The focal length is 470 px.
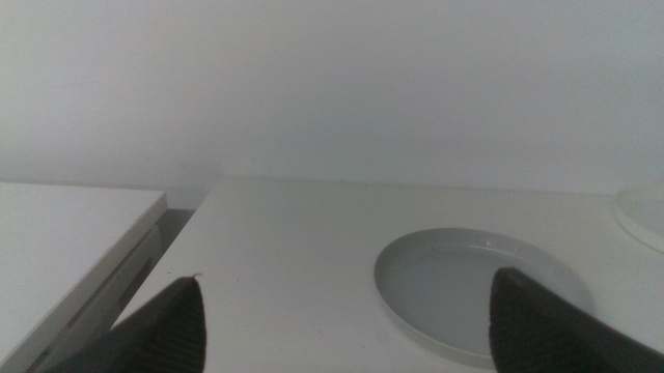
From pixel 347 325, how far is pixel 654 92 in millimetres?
485

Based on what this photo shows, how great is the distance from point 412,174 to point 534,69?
0.651 ft

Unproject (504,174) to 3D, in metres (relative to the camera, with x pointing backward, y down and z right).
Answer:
(-0.638, -0.017, 0.235)

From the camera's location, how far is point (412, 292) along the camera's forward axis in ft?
1.42

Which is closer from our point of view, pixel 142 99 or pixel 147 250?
pixel 147 250

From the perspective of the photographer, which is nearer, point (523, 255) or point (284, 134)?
point (523, 255)

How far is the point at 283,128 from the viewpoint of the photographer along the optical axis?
0.63 meters

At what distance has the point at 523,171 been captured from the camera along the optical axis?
0.63 meters

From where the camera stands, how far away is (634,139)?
1.987ft

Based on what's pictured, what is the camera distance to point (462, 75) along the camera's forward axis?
0.58m

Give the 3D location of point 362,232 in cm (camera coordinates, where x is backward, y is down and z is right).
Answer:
(-53.5, 5.2, 3.6)

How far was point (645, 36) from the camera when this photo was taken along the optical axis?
55.0cm

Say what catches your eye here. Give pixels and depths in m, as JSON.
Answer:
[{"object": "white bowl", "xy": [646, 211], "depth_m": 0.592}, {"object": "grey bowl", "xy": [482, 292], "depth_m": 0.436}]

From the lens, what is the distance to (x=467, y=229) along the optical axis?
50.6 centimetres

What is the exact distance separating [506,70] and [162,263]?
0.45 m

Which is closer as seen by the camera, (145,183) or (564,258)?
(564,258)

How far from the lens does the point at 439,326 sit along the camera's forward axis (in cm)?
39.2

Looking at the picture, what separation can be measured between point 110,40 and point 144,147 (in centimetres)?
14.4
